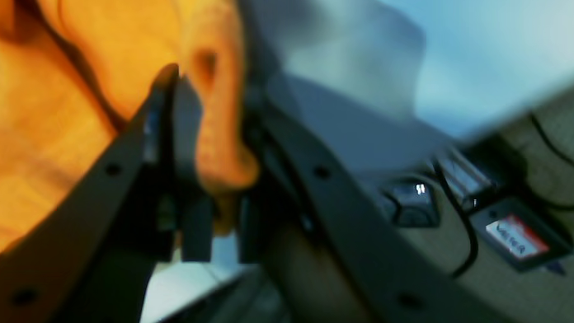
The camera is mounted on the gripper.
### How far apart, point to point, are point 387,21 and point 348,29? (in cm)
0.8 centimetres.

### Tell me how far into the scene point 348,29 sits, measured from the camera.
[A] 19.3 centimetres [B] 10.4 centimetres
B

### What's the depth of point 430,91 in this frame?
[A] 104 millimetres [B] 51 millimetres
A

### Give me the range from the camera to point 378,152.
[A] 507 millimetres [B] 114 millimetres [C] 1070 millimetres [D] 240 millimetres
B

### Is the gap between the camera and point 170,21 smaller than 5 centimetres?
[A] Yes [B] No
B

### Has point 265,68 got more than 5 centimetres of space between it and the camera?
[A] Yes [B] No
A

